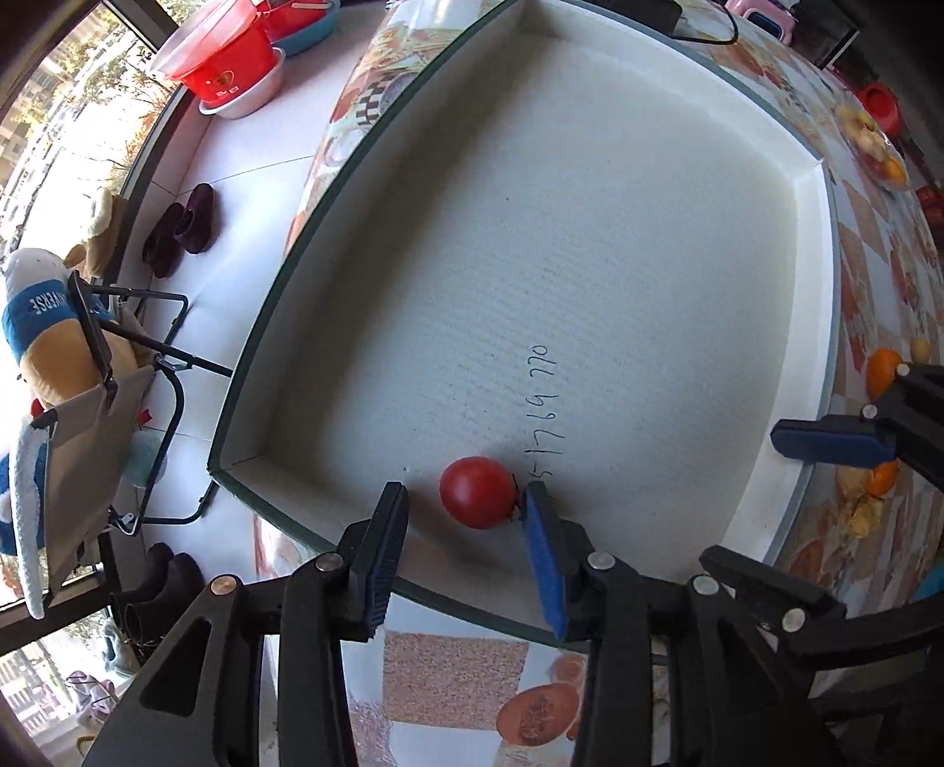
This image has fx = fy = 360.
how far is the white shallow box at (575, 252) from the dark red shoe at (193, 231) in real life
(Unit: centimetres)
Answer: ~98.6 centimeters
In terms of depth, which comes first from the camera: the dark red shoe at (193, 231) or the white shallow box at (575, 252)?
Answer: The white shallow box.
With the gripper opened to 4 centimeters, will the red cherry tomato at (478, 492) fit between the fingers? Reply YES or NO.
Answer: YES
